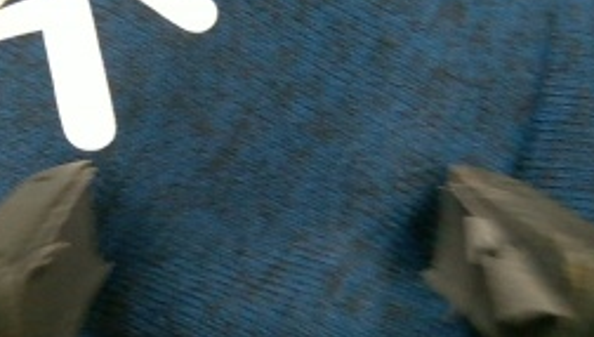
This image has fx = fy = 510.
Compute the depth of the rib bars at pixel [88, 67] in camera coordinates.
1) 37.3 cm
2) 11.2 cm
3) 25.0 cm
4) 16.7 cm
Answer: 2) 11.2 cm
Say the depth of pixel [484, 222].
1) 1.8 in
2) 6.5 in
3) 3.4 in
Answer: 3) 3.4 in
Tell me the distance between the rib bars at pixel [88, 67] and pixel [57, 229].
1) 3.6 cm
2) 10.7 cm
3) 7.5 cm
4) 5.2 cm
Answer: 4) 5.2 cm
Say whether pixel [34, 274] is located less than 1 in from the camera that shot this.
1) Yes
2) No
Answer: 2) No
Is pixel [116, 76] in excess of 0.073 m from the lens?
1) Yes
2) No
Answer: 1) Yes
